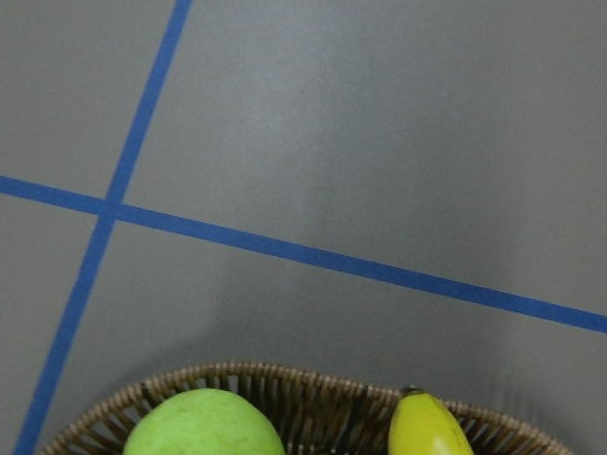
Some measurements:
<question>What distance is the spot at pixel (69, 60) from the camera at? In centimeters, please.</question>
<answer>34.5 centimeters</answer>
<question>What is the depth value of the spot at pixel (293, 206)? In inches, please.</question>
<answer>12.9 inches</answer>
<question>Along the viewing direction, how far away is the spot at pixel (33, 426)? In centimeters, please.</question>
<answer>28.4 centimeters</answer>
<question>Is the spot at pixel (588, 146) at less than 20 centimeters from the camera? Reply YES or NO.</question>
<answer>NO</answer>
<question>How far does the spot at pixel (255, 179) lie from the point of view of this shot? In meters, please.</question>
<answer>0.332 meters</answer>
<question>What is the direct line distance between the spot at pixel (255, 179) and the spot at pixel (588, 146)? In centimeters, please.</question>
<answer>21.2 centimeters</answer>
